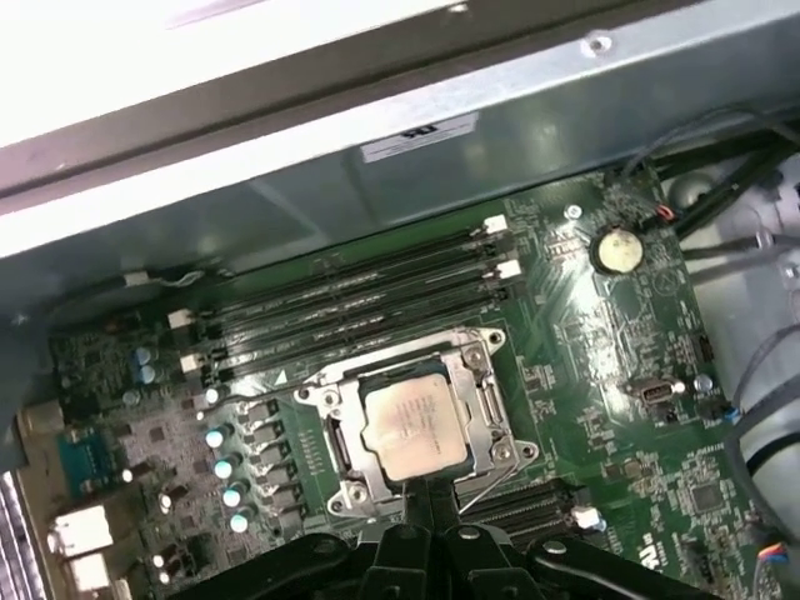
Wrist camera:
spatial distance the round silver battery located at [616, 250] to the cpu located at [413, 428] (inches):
5
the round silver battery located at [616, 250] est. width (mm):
22
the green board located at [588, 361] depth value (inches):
9
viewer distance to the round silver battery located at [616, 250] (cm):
23
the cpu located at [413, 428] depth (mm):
226
